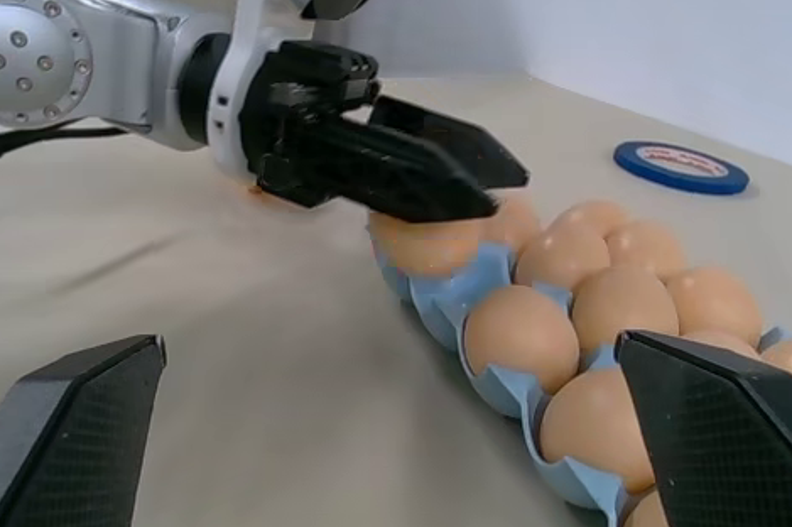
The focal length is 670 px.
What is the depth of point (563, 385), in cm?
26.2
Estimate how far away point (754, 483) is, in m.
0.07
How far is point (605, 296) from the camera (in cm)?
28.4
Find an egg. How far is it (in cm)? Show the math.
Location: (517, 330)
Edge pixels: (467, 321), (578, 350)
Apparent span = √((578 − 467)² + (350 − 321)²) = 115 px
Actual span ≈ 4.6 cm
Depth = focal length × actual span / apparent span = 670 × 4.6 / 115 = 26.8 cm
